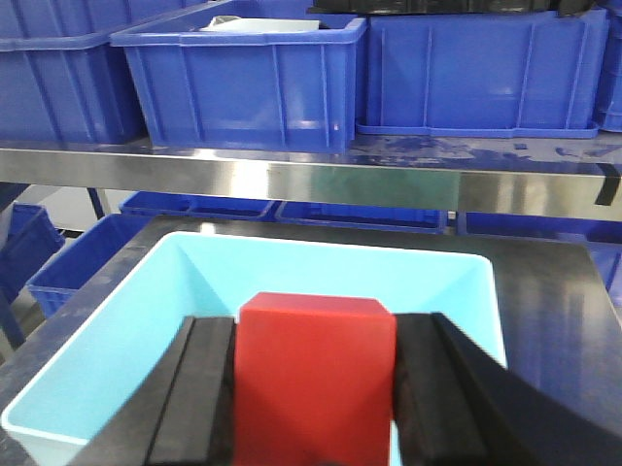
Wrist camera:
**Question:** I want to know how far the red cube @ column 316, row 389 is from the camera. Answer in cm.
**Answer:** ~10.3 cm.

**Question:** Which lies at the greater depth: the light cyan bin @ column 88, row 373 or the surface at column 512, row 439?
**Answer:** The light cyan bin @ column 88, row 373.

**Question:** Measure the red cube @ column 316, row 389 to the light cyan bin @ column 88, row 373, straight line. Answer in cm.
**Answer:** ~34.1 cm.

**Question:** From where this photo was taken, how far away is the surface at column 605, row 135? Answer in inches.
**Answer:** ~27.6 in.

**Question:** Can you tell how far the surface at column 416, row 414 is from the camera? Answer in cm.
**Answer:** ~8.1 cm.

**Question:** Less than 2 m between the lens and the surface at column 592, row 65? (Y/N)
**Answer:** Y.

